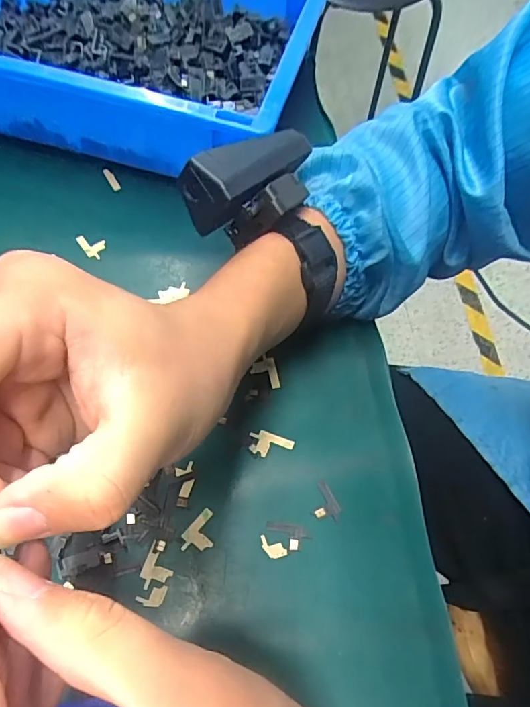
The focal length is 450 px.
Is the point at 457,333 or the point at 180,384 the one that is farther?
the point at 457,333

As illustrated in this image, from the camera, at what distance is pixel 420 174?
0.306 meters

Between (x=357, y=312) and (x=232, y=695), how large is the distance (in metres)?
0.250

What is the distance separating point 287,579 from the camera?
0.771 ft

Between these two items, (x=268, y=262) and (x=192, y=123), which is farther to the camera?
(x=192, y=123)

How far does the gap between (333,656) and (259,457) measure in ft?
0.378

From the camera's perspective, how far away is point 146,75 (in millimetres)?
386

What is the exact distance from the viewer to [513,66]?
309 mm

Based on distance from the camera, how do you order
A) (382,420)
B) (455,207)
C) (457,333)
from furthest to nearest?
(457,333)
(455,207)
(382,420)

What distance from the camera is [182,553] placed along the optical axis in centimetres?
23.6

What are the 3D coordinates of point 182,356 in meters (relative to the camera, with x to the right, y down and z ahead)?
(-0.031, 0.003, 0.164)

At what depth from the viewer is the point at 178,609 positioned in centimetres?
21.9

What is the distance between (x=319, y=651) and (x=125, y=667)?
155 millimetres

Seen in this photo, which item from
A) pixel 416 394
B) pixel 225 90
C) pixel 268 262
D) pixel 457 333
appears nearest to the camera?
pixel 268 262

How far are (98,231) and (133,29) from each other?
0.173 m

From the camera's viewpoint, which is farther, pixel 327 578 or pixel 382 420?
pixel 382 420

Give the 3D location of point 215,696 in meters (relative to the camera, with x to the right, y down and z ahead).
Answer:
(-0.013, 0.089, 0.102)

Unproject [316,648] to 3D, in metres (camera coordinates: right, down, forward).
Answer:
(0.027, 0.156, 0.216)

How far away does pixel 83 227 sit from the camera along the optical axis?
0.358 meters

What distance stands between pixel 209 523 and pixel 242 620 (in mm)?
56

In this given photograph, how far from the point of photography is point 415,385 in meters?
0.473

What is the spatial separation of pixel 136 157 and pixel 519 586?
0.472 m

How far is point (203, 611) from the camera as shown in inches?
8.68
